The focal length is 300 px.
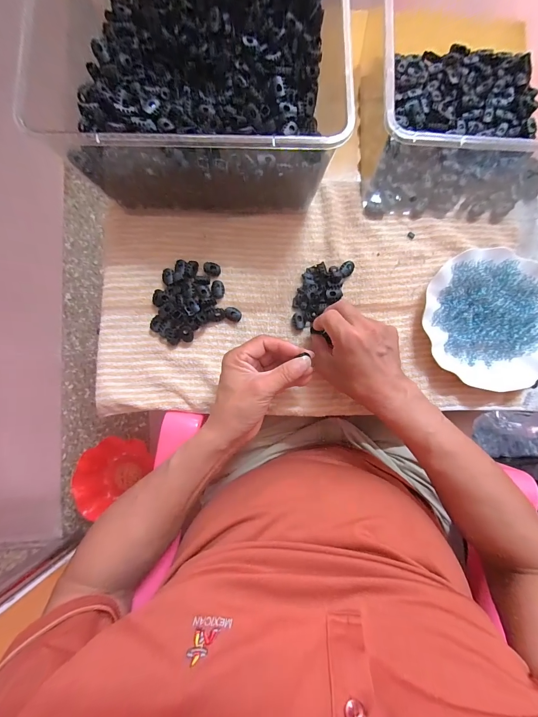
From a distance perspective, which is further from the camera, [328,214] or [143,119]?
[328,214]

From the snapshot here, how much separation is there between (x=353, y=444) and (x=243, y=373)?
0.715ft

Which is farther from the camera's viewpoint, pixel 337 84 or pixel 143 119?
pixel 337 84

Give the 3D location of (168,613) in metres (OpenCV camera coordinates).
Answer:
(-0.072, 0.183, 0.210)

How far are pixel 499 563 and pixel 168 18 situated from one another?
0.72 m

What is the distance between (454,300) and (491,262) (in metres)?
0.07

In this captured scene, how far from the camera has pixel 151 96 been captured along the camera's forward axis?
373mm

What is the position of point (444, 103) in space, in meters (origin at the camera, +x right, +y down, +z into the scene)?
(0.245, -0.355, 0.425)

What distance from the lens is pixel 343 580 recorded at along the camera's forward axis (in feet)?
0.76

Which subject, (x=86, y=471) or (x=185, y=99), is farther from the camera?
(x=86, y=471)

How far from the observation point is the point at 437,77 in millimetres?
430

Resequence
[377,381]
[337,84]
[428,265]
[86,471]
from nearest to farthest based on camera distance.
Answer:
1. [377,381]
2. [428,265]
3. [337,84]
4. [86,471]

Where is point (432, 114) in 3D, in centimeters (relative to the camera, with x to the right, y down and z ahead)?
(22.6, -33.5, 41.8)

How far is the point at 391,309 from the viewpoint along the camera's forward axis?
401 millimetres

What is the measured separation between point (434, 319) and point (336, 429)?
0.20 m

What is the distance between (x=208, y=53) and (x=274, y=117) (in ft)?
0.43

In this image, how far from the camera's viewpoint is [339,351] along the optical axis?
12.27 inches

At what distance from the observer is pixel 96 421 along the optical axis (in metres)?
0.86

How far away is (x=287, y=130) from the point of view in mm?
350

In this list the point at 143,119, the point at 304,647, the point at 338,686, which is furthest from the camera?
the point at 143,119

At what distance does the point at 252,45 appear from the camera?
367 millimetres

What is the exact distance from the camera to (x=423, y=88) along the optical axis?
1.407 ft

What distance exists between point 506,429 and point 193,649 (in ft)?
2.87
